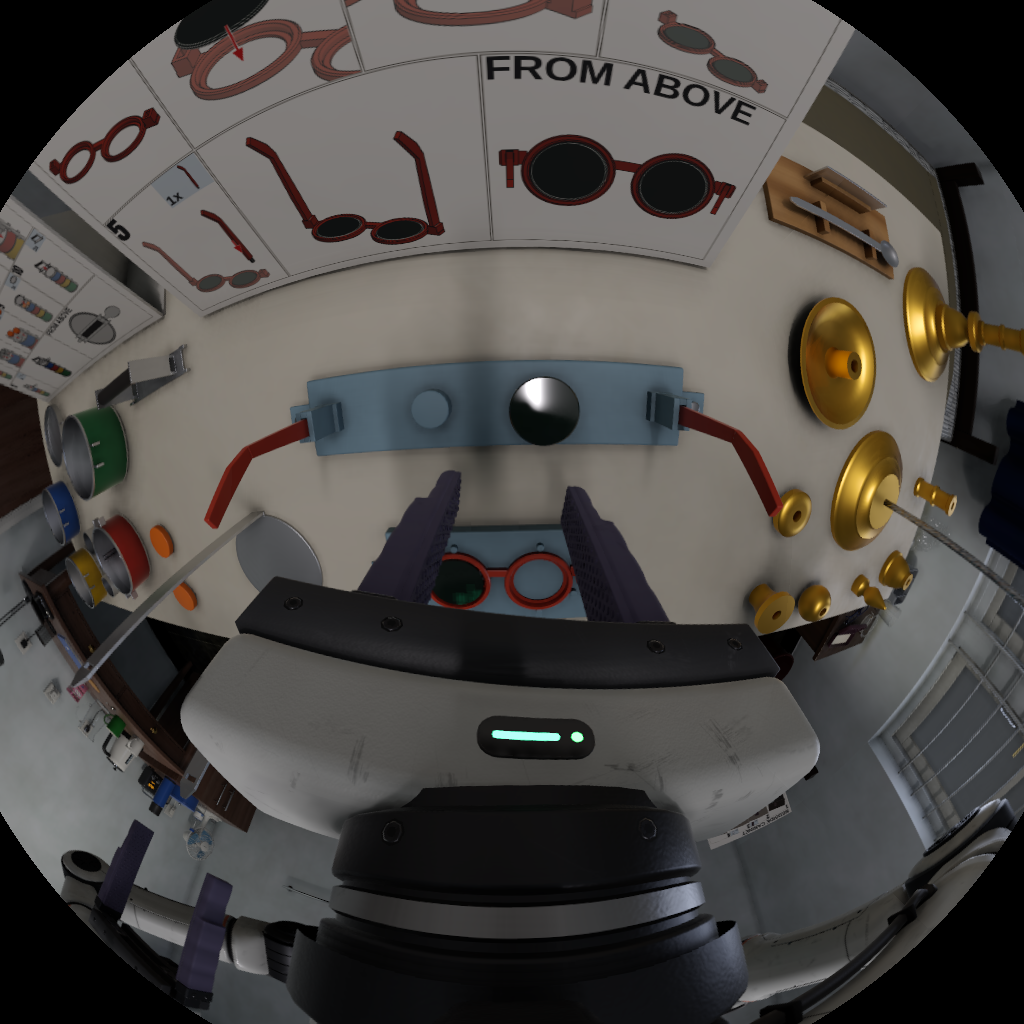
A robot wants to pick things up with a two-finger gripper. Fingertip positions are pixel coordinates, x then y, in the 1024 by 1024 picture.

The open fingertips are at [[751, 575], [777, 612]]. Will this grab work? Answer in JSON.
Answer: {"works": true}

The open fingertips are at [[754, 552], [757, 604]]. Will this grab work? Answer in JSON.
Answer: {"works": false, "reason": "finger_hits_object"}

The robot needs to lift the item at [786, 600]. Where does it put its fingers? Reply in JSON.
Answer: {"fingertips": [[739, 620], [784, 575]]}

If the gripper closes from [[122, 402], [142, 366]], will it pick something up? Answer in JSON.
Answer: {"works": false, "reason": "too_narrow"}

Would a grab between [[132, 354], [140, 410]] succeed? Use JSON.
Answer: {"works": true}

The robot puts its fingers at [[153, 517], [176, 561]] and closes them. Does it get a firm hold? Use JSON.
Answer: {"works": true}

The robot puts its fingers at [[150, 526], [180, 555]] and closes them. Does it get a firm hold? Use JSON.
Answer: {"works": true}

